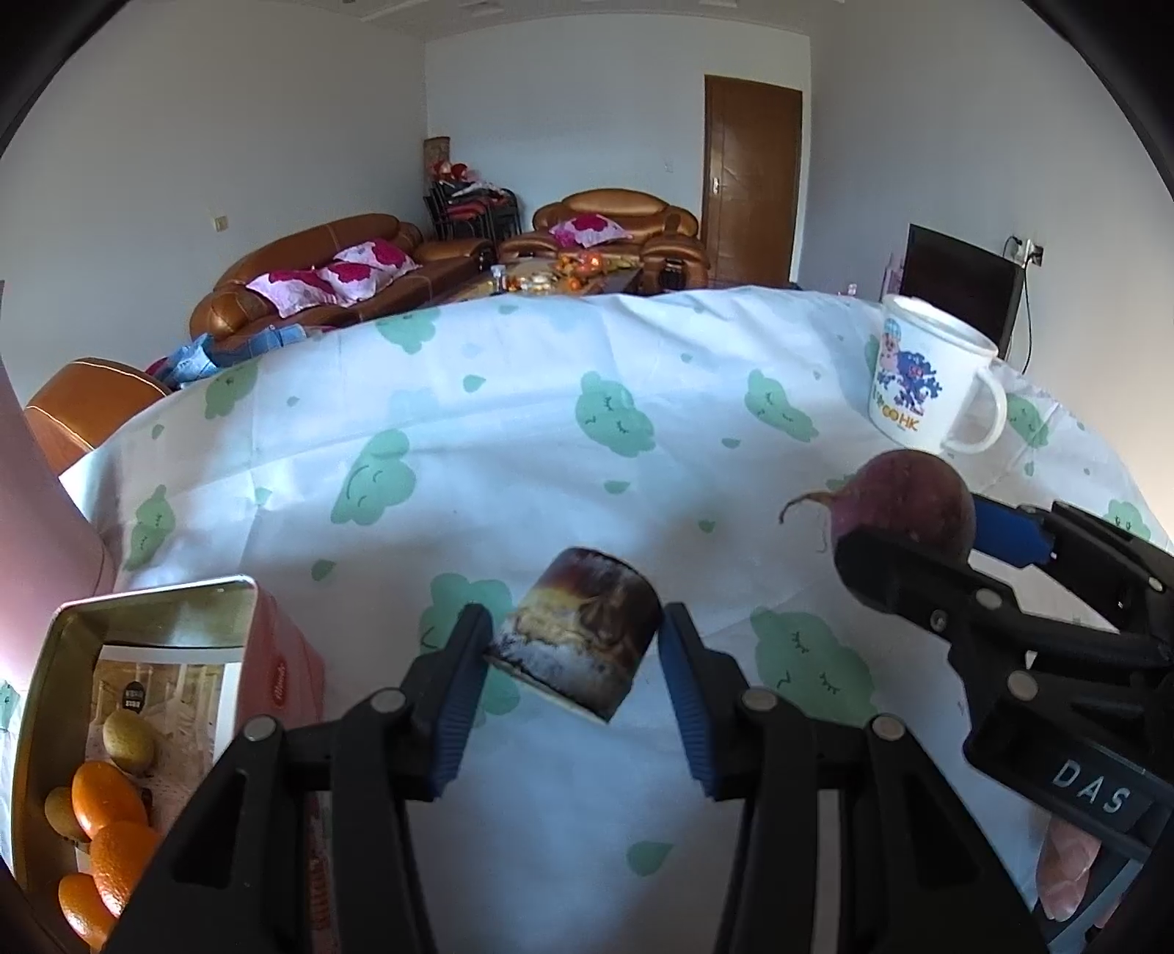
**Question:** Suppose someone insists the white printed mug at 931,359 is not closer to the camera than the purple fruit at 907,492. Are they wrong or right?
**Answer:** right

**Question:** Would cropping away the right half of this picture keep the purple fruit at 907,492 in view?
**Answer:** no

